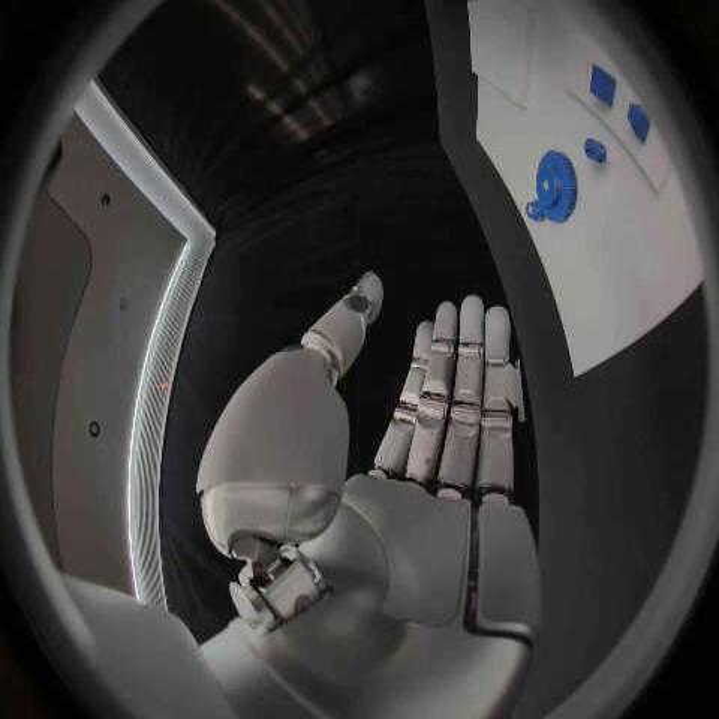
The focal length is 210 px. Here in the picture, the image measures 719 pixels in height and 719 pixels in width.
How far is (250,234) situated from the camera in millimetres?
1191

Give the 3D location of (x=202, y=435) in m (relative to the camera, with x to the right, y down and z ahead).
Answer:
(-0.877, 0.331, 0.894)

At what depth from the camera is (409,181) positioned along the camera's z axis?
32.18 inches

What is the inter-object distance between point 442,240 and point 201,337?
1.461 meters

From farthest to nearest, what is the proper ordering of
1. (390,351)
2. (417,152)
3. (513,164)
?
(417,152) → (390,351) → (513,164)

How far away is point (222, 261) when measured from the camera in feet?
4.129

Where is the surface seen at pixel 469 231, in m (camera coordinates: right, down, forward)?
(0.413, -0.396, 0.659)

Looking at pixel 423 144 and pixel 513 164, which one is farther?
pixel 423 144

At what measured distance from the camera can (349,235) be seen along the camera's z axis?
2.785ft

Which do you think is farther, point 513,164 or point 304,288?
point 304,288

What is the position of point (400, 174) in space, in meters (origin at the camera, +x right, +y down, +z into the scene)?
(0.194, -0.745, 0.849)

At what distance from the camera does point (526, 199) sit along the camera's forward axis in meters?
0.183

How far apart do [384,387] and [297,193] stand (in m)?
1.143

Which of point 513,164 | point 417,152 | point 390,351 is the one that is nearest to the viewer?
point 513,164

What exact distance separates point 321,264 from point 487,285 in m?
0.677

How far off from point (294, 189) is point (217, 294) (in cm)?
76.5

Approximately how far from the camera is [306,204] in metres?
1.034

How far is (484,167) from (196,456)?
149.7 cm

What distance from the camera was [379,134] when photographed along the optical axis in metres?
0.868

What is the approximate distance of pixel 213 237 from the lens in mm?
1429

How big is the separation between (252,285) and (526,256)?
3.881 feet

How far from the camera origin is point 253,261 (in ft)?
3.533

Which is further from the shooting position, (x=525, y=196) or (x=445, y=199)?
(x=445, y=199)
